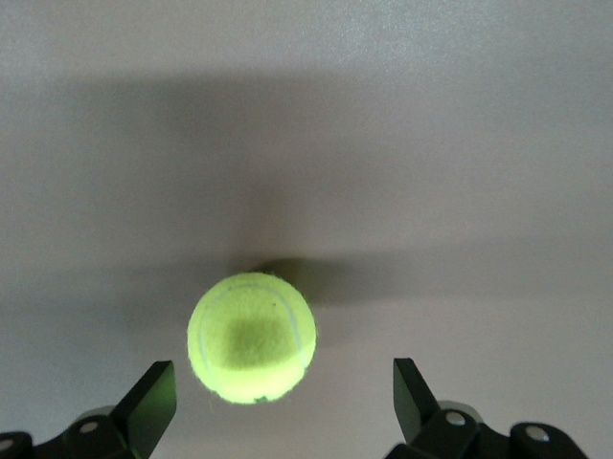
Prompt: Grasp planning: width of the tennis ball? I need it in centimeters.
Response: 6.4 cm.

